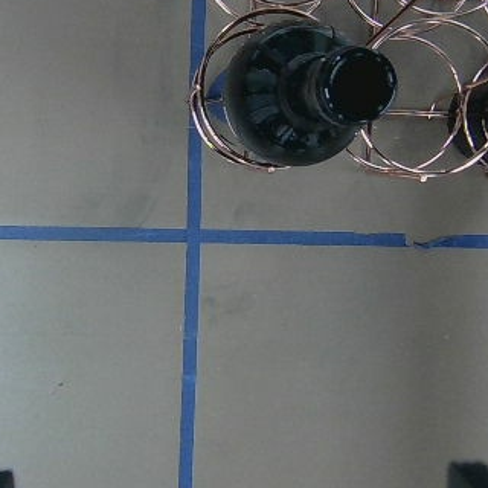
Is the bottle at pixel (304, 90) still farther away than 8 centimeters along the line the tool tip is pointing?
yep

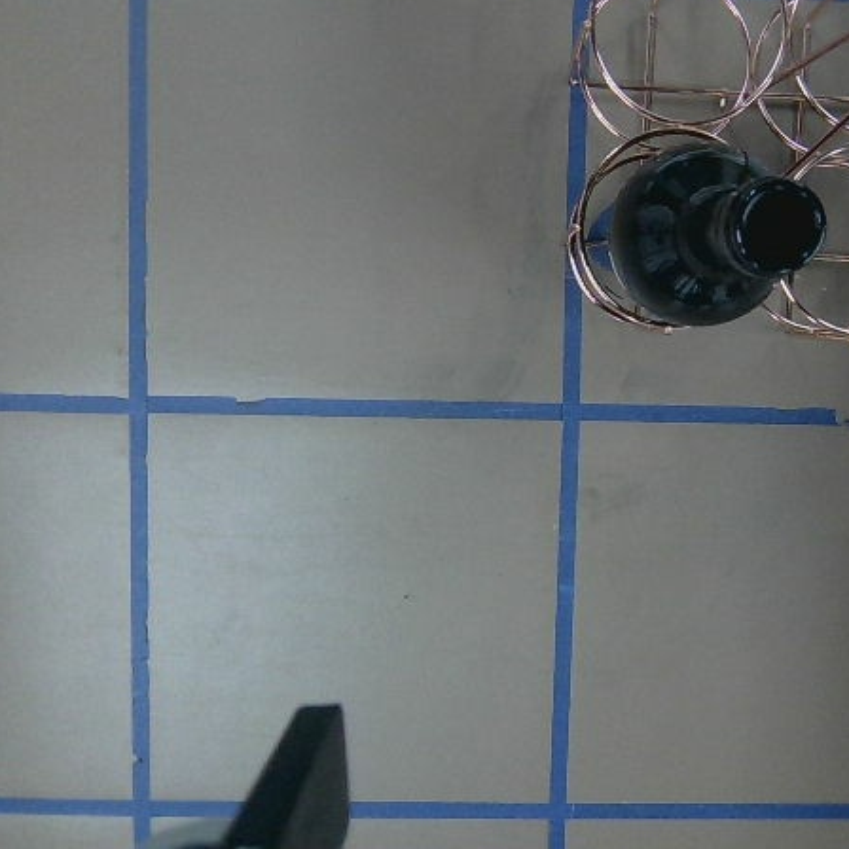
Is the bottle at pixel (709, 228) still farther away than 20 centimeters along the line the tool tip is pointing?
nope

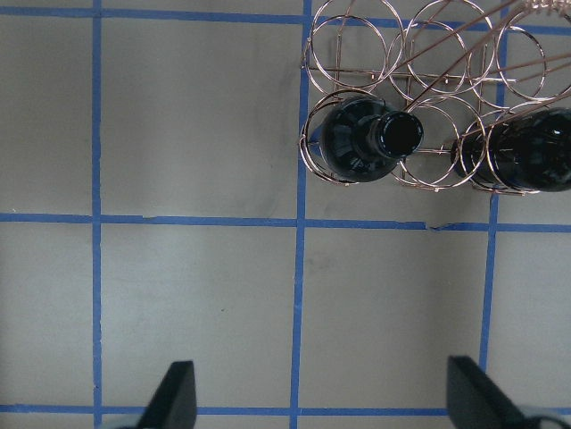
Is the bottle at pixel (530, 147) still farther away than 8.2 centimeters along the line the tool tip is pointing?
yep

